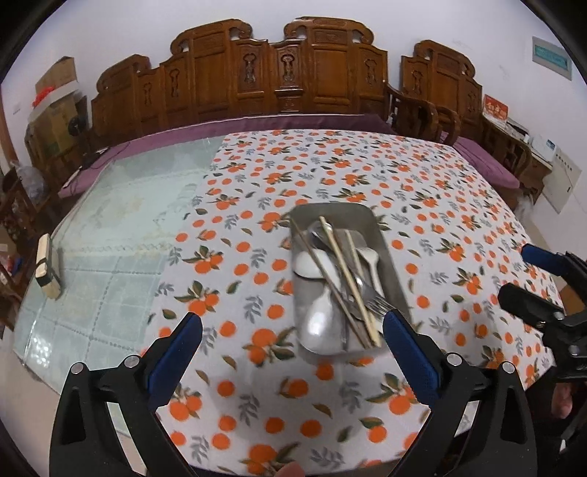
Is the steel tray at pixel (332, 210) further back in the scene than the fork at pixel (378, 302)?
yep
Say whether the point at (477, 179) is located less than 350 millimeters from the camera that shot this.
nope
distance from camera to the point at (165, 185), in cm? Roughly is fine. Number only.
48
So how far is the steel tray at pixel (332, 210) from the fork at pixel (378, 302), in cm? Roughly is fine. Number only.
15
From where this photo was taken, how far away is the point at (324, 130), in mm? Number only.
657
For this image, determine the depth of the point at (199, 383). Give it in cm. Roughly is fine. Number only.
21
